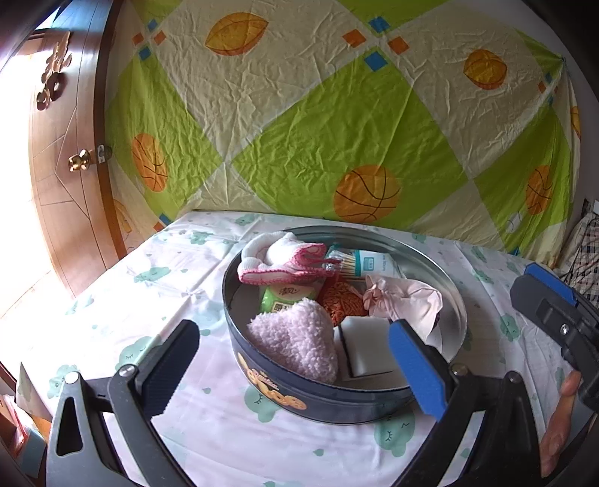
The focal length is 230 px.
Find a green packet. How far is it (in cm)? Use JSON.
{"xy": [285, 296], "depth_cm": 22.5}
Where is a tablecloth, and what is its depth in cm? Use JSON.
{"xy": [169, 270], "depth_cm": 33.9}
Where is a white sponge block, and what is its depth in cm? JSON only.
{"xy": [367, 348], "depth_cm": 17.2}
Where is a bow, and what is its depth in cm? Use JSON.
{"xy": [404, 300], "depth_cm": 22.4}
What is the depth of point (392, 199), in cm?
46.1
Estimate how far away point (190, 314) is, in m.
0.261
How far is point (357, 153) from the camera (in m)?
0.414
